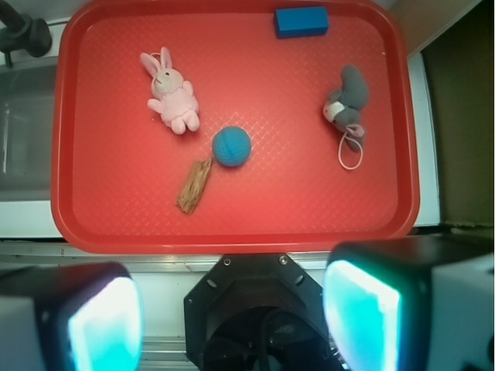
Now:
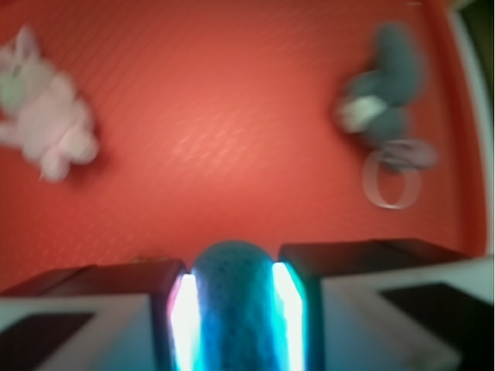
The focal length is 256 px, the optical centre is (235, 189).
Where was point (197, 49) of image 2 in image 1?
[255, 68]
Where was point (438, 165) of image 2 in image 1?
[382, 153]
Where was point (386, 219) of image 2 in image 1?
[345, 177]
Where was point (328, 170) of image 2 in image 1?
[315, 143]
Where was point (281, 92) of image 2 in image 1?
[295, 97]
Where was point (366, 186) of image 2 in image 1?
[336, 156]
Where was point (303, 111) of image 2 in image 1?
[306, 110]
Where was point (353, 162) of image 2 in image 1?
[330, 141]
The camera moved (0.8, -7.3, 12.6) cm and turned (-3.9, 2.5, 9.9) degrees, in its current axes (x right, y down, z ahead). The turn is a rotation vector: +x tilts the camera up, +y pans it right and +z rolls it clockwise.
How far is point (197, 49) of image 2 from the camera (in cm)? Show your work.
Same point in image 1: (255, 68)
Lens distortion: small
With the camera's turn undone = (255, 68) rotated by (3.9, -2.5, -9.9) degrees = (221, 45)
Shift in x = 221 - 197 = 24 px
Pixels from centre = 221 - 235 = -14 px
Depth = (focal length * move right - pixels from centre * move ahead) / shift = (256 * 0.8 - (-14) * 12.6) / 24 = (204.8 - (-176.4)) / 24 = 381.2 / 24 = 15.9 cm
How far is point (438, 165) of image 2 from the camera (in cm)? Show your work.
Same point in image 1: (382, 153)
Lens distortion: too large to triangulate
Depth ≈ 16.3 cm
